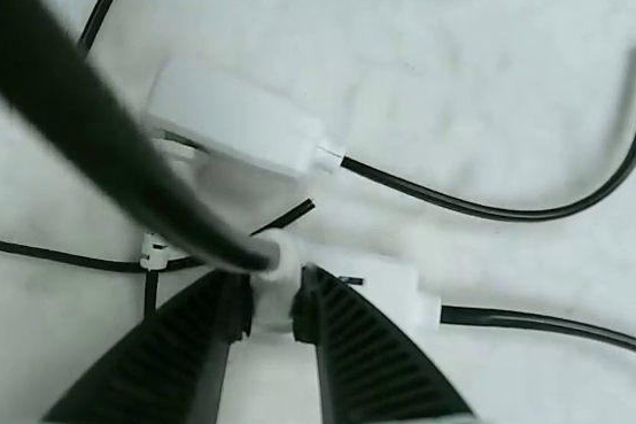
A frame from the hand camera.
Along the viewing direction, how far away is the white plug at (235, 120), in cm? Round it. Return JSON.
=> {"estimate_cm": 14}
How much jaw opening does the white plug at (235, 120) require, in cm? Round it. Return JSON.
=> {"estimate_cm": 2}
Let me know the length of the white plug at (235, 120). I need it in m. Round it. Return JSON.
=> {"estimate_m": 0.05}
